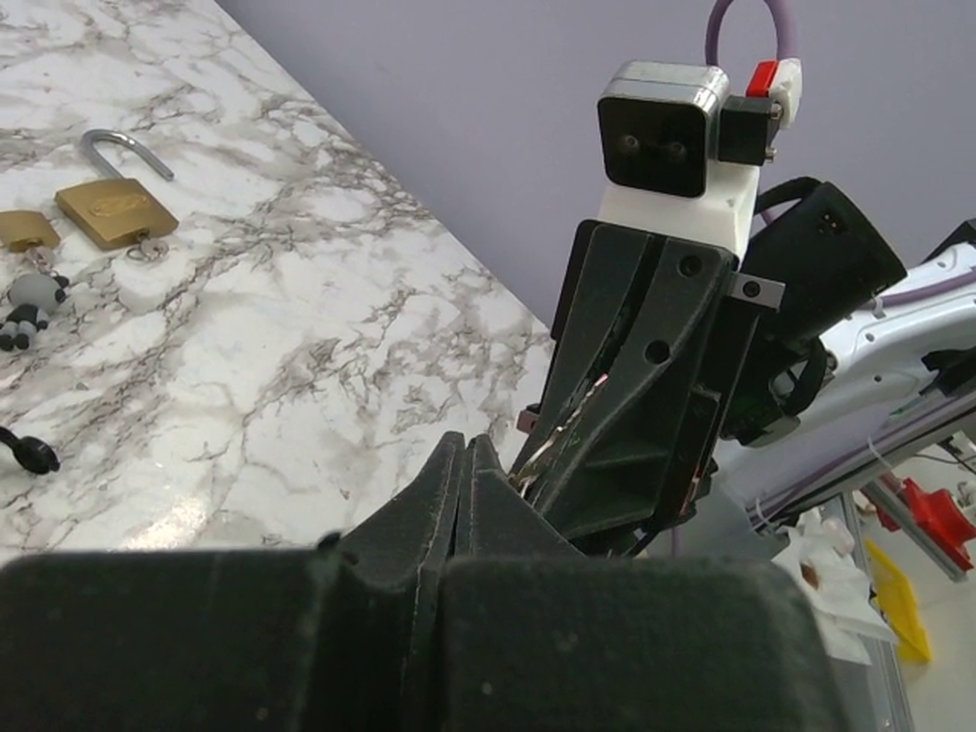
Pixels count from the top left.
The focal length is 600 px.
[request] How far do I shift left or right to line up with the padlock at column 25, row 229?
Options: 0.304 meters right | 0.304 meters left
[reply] 0.304 meters left
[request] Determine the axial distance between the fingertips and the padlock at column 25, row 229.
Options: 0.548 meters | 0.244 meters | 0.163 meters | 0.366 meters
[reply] 0.244 meters
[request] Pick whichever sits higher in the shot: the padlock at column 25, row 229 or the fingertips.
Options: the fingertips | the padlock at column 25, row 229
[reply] the padlock at column 25, row 229
